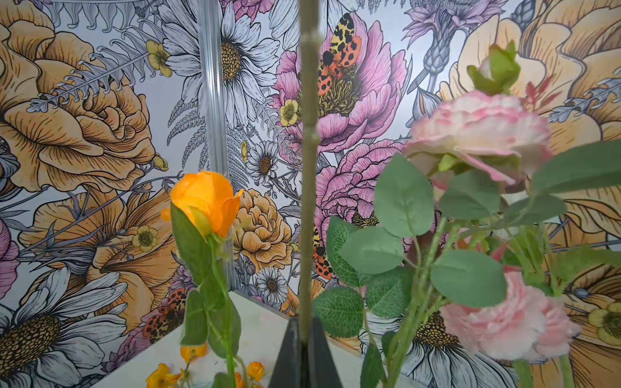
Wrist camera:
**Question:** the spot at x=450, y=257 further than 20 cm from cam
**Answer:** no

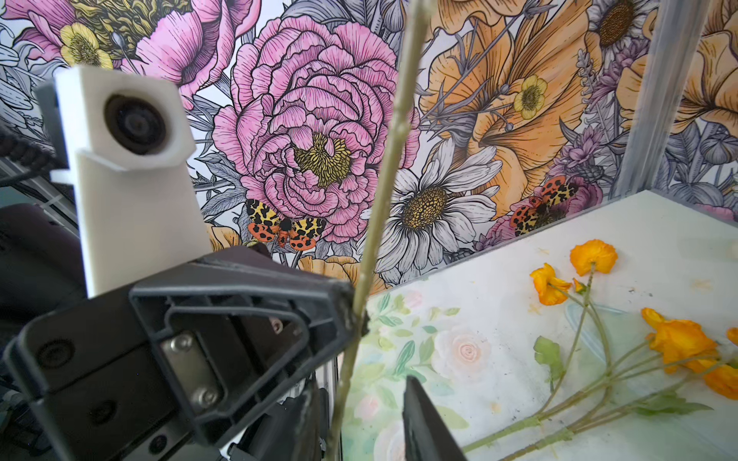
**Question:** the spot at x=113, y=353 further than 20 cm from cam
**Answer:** no

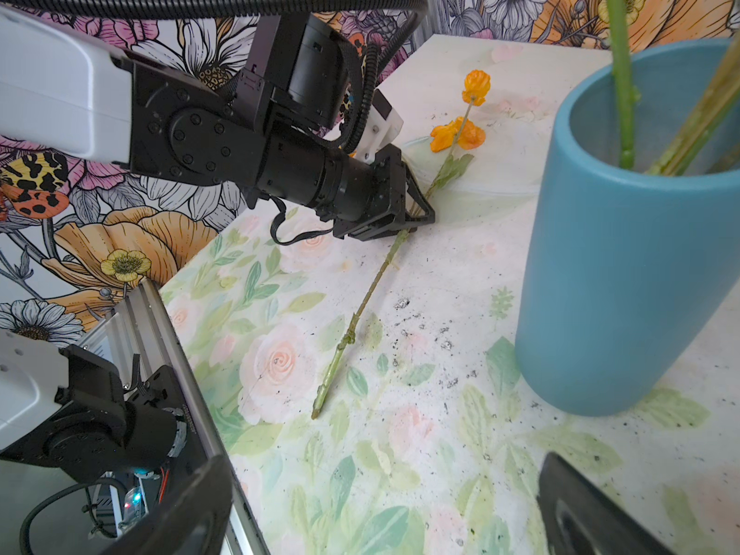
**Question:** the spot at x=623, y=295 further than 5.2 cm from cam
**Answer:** yes

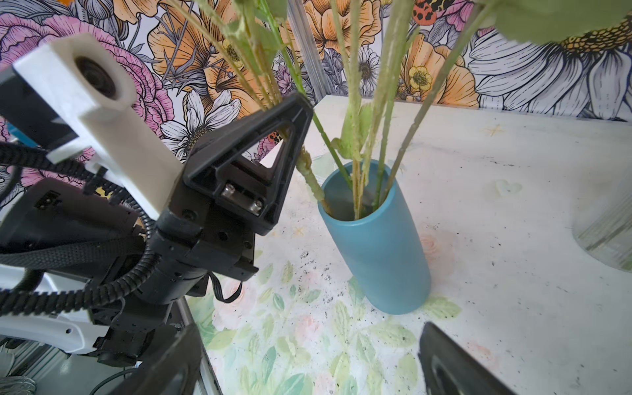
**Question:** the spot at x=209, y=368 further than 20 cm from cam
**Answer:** yes

